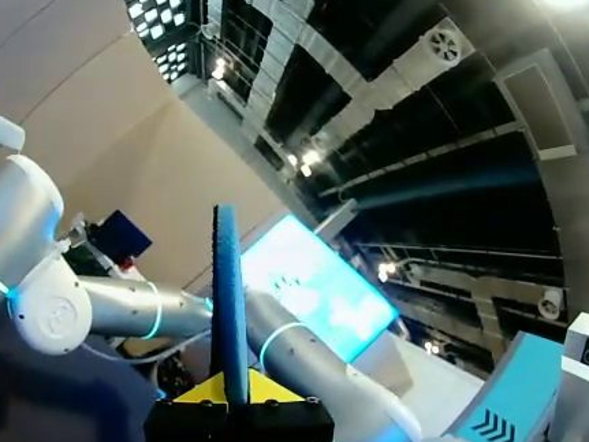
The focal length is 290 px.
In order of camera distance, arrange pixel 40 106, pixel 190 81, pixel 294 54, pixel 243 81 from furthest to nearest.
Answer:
1. pixel 190 81
2. pixel 243 81
3. pixel 294 54
4. pixel 40 106

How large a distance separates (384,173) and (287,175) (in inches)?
141.72

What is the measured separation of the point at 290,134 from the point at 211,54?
3736 millimetres

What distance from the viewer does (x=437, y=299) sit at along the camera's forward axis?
7835mm

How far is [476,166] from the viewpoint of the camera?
4643mm

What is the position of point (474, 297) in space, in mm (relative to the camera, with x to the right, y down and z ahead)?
(4852, 1769, 6371)

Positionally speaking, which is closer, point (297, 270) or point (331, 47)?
point (297, 270)

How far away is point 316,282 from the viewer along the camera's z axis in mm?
1761

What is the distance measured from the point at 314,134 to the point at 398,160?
2.46 metres

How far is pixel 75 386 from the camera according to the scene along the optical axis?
1.529ft

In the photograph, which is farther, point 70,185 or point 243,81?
point 243,81

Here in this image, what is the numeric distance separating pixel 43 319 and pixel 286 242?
1.78 metres

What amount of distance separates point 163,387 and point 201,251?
3.569 feet

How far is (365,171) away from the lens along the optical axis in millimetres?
7395

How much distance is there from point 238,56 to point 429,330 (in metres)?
10.14

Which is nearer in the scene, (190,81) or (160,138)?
(160,138)

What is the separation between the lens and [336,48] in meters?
5.10

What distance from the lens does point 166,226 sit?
2.11m

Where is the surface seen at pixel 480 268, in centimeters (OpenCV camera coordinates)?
(458.5, 95.5, 592.9)

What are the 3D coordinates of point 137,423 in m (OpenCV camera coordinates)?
(-0.422, 0.563, 0.573)

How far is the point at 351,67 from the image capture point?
202.00 inches

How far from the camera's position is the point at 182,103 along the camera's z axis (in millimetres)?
2363

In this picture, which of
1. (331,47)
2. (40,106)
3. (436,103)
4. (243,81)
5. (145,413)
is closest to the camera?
(145,413)
